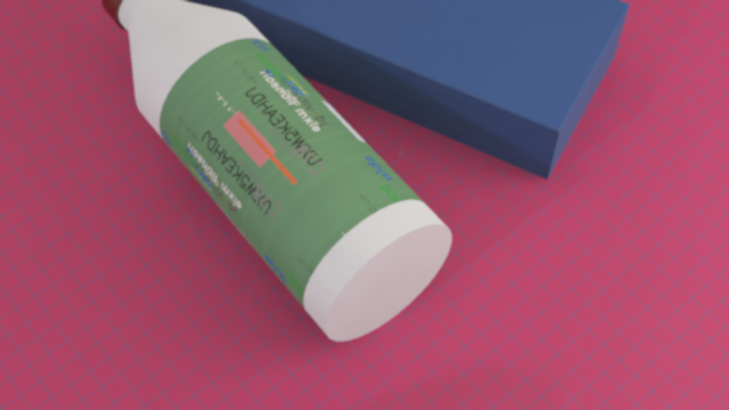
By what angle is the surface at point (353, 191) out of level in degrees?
5°
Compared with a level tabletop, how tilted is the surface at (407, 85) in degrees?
90°
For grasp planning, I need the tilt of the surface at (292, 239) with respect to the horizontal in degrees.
51°
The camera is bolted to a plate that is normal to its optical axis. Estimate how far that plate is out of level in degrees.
33°
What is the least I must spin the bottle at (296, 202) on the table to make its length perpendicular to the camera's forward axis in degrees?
52°
